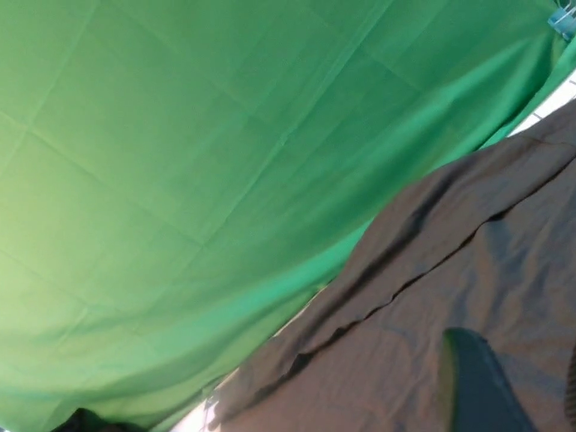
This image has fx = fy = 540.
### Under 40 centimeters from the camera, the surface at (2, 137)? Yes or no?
No

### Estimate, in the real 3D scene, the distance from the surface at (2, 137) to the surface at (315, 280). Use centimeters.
42.4 centimeters

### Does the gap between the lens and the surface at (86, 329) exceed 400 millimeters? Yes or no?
Yes

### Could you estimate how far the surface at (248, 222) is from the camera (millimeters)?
713 millimeters

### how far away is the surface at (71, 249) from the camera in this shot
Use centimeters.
75.5 centimeters

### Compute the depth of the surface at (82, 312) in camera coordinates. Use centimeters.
79.9 centimeters

